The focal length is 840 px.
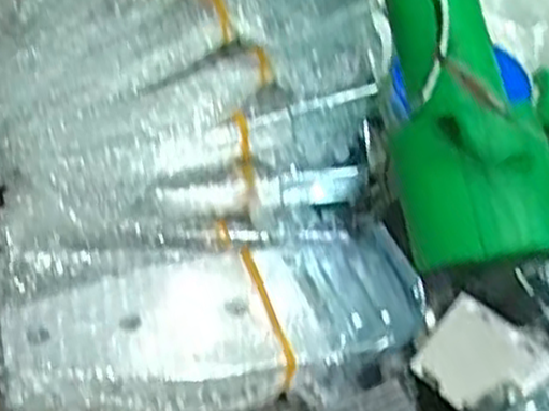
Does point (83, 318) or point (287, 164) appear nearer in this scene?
point (83, 318)

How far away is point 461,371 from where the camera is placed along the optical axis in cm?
29.1

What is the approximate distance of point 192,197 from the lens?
1.158 feet

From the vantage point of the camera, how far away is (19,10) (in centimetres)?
30.8

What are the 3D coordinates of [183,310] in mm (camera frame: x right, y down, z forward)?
(-35, 40, 323)

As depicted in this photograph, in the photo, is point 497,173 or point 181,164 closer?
point 497,173

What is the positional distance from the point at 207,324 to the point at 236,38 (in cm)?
10.8

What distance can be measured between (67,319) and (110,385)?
35mm

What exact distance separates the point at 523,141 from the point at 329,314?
0.091 meters

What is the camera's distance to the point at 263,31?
1.045 feet

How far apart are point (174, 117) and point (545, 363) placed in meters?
0.155

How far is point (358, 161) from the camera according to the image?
0.362m

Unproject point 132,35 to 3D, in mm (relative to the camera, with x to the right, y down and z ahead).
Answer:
(-54, -65, 315)

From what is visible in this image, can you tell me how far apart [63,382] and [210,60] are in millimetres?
133

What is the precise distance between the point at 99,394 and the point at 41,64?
0.129m

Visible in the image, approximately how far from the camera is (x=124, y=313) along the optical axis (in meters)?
0.317

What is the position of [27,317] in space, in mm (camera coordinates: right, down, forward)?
(-92, 42, 308)

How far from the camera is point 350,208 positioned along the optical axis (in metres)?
0.372

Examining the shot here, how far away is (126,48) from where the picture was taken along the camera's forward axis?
317 mm

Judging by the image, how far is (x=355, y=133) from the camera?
356mm
